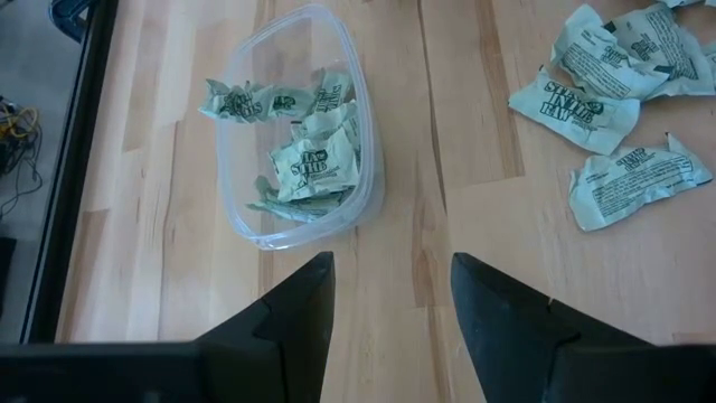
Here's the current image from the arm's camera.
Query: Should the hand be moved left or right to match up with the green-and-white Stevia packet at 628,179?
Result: right
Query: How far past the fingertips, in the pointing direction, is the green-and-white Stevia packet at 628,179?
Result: 6.0 centimeters
